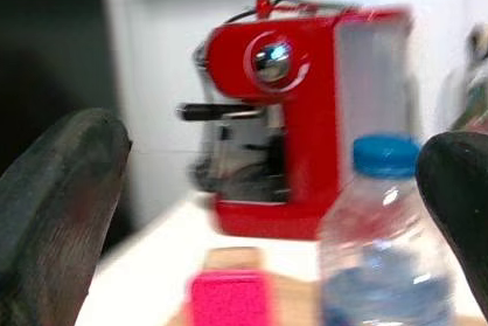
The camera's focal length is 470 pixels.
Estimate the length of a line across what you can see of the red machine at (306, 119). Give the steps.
Real size ≈ 32.1 cm
Endpoints: (180, 111), (408, 126)
Size in pixels = sqrt((408 - 180)^2 + (126 - 111)^2) = 228 px
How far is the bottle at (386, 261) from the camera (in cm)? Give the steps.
Real size ≈ 5.2 cm
Endpoints: (320, 264), (446, 259)
Size in pixels = sqrt((446 - 320)^2 + (264 - 259)^2) = 126 px
Distance from the camera = focal length * real size / size in pixels = 470 * 5.2 / 126 = 19.4 cm
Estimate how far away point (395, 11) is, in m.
0.53
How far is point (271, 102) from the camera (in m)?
0.56
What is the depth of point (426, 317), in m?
0.19
